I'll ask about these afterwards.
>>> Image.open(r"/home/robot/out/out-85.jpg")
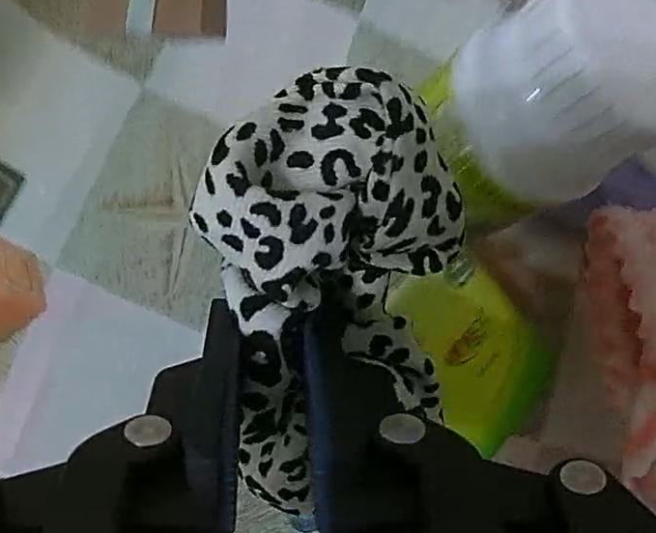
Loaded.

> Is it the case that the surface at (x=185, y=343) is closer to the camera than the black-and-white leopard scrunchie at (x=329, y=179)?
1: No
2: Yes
1
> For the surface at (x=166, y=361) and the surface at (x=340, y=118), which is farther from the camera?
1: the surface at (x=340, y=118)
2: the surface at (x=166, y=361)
2
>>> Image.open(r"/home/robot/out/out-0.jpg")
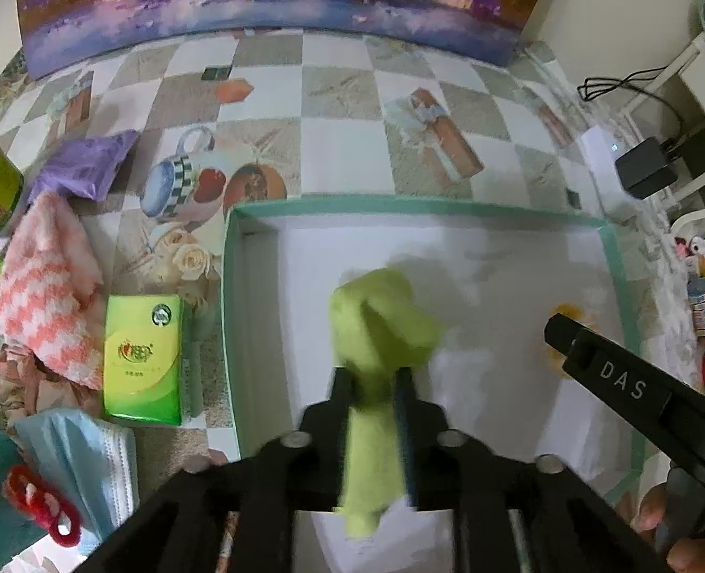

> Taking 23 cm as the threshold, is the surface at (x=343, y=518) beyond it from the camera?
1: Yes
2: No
2
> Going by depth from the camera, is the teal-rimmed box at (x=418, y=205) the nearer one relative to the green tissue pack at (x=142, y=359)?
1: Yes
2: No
2
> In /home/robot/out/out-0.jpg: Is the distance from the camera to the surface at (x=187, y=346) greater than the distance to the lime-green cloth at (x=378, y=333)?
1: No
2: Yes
2
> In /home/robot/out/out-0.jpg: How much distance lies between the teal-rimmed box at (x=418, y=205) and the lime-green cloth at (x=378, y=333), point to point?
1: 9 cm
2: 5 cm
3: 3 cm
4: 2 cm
1
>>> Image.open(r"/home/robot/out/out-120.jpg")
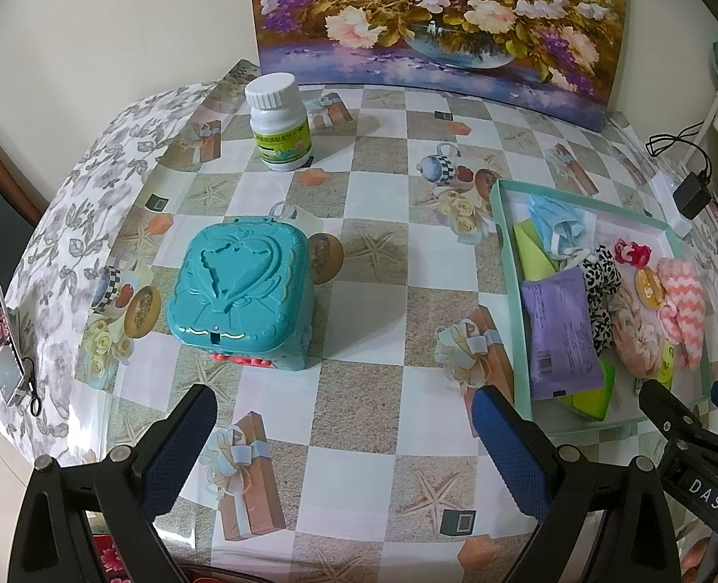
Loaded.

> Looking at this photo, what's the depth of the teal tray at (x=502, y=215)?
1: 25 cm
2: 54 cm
1
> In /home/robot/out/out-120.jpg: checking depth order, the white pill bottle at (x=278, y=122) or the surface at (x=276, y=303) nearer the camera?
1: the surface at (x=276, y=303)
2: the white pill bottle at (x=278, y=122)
1
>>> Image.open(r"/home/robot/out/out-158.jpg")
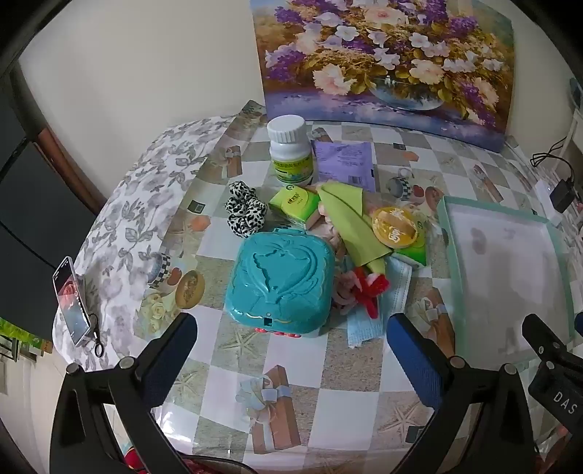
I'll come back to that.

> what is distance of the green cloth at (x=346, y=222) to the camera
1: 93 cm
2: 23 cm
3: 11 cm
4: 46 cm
2
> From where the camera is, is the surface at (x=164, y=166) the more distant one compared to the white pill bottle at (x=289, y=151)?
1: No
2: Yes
2
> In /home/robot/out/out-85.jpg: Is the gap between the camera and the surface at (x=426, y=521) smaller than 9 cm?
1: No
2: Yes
2
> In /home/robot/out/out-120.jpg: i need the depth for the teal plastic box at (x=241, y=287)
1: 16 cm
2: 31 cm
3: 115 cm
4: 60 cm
1
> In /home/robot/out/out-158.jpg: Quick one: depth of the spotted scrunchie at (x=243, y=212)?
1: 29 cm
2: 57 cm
1
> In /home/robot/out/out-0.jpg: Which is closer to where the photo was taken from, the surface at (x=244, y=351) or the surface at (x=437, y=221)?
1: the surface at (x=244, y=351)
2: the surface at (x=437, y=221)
1
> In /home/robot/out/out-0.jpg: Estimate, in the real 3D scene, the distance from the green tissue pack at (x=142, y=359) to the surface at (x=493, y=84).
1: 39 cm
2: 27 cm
1
